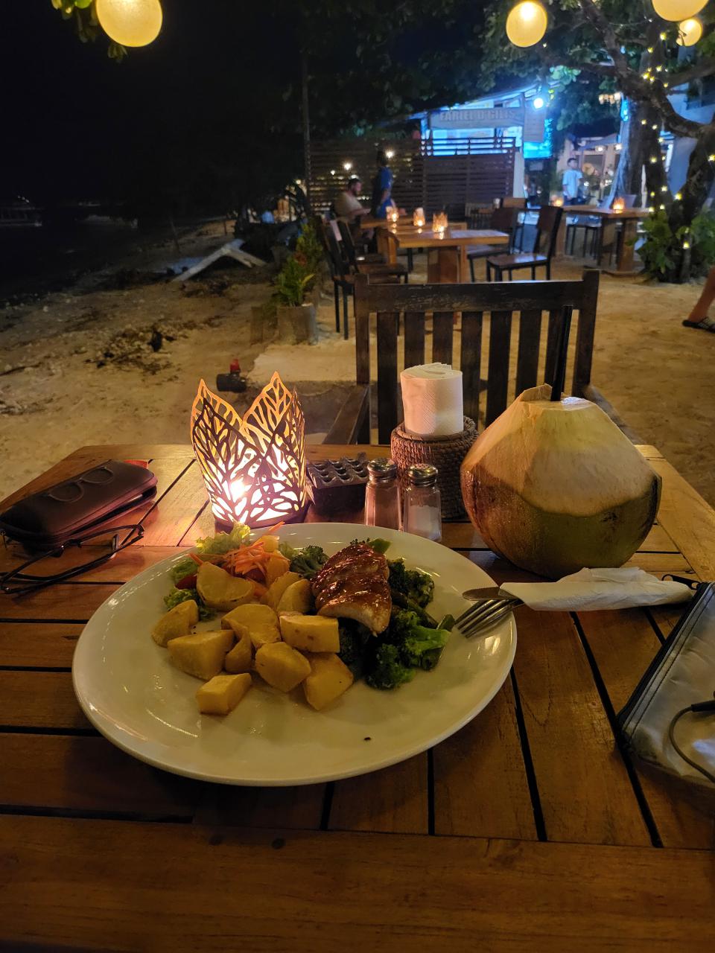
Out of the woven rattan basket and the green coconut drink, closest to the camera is the green coconut drink.
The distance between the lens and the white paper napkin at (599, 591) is 611 millimeters.
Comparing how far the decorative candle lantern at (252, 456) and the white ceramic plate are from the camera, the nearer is the white ceramic plate.
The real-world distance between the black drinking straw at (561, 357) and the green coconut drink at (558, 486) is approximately 105 millimeters.
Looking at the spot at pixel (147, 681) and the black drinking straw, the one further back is the black drinking straw.
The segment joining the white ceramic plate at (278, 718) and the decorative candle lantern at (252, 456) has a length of 268 millimeters.
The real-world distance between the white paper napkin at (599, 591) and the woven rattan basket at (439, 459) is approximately 223 millimeters.
